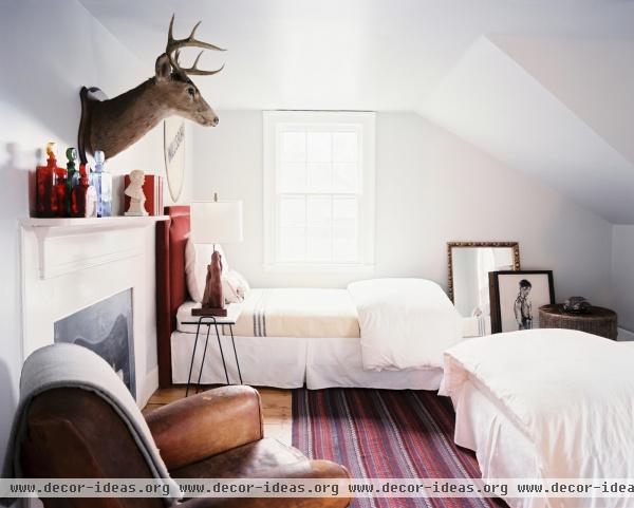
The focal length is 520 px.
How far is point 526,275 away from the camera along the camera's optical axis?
4.95 m

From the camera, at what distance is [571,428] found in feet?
6.16

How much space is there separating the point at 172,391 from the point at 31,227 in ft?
6.98

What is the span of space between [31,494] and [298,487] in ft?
3.63

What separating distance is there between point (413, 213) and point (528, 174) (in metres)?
1.15

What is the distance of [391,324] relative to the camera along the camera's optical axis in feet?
12.4

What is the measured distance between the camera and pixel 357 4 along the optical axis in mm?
2564

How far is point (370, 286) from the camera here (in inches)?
176

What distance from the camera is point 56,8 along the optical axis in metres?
2.28

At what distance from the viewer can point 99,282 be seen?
9.04 feet

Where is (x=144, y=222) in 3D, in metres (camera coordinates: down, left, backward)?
(-0.17, 0.94, -2.83)

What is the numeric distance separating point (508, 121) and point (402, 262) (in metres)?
1.68

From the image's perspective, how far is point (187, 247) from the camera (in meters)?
4.13

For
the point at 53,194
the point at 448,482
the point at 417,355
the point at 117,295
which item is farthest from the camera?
the point at 417,355

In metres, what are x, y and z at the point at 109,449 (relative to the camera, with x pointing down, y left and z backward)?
(0.47, 0.50, -1.26)

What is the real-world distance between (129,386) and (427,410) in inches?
76.7

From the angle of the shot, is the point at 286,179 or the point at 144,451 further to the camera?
the point at 286,179

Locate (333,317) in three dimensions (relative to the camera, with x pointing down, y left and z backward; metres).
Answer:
(0.48, -0.12, -3.92)

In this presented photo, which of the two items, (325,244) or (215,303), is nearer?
(215,303)

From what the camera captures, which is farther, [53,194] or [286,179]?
[286,179]

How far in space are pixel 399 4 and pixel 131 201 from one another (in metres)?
1.75

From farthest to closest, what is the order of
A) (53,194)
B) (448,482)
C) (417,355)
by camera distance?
(417,355), (448,482), (53,194)

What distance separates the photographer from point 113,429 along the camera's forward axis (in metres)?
1.29
